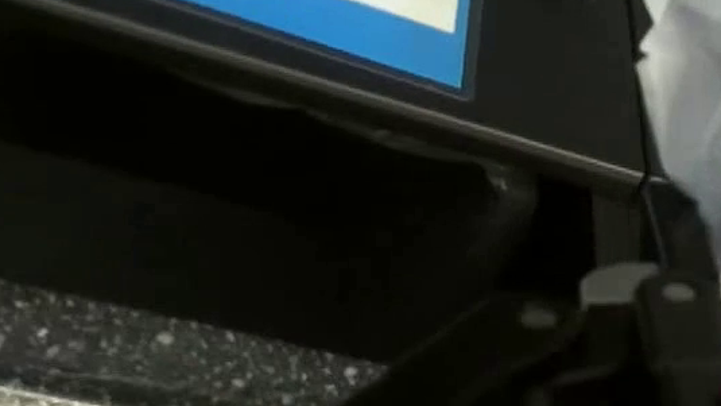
Q1. camera to pixel (611, 193) distance pls
[centimetres] Answer in a sentence.
A1. It's roughly 47.2 cm from the lens.

Q2. what depth is pixel (402, 60) at
[centimetres] Answer in a sentence.
A2. Its depth is about 46.8 cm.

Q3. Tell me the distance between the camera and pixel (581, 370). [centimetres] Answer in a sentence.
A3. It's roughly 10.5 cm from the lens.

Q4. Checking: how far is pixel (22, 47) from my camera right now? [centimetres] Answer in a sentence.
A4. I'd estimate 56.0 cm.

